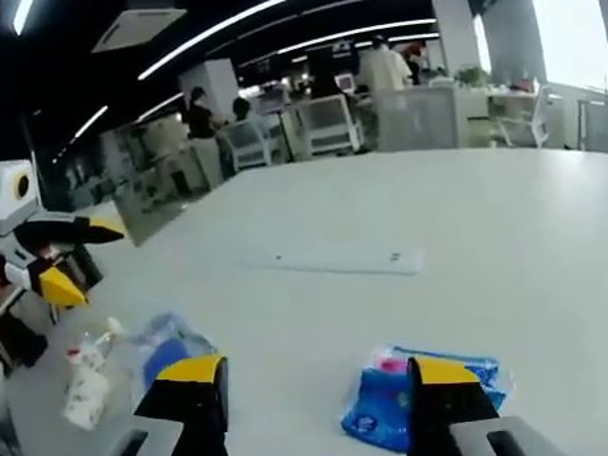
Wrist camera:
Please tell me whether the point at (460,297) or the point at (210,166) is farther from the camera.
The point at (210,166) is more distant.
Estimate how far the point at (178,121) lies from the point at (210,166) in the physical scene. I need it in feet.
Around 7.0 ft, point to point.
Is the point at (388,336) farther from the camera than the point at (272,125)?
no
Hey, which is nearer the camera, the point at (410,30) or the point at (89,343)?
The nearer one is the point at (89,343).
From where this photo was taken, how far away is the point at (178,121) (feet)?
Roughly 15.7 ft.
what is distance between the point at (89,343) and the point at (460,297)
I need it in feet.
roughly 1.8 ft
